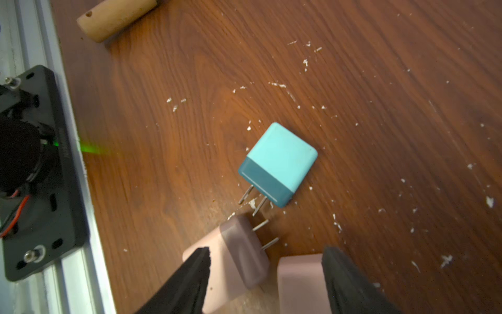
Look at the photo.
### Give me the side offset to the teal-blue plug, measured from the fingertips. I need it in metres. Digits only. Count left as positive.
-0.011

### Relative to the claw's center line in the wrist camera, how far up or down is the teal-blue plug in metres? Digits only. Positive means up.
0.032

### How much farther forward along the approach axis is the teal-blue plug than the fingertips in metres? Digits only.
0.045

